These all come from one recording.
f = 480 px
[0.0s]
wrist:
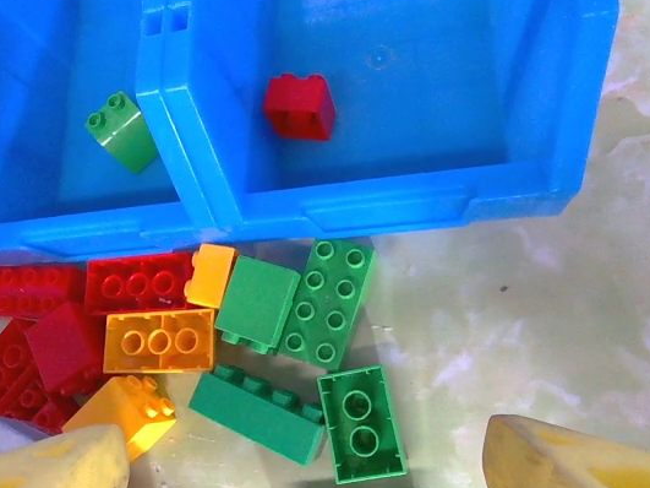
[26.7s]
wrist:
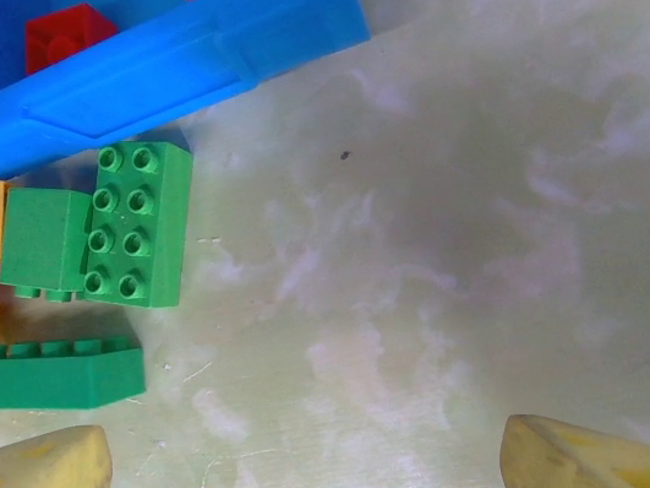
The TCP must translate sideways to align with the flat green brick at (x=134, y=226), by 6.3 cm left.
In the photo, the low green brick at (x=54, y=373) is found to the left of the gripper.
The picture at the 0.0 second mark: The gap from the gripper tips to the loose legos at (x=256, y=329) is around 13.9 cm.
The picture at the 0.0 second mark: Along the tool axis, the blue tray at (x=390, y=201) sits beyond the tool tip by 12.7 cm.
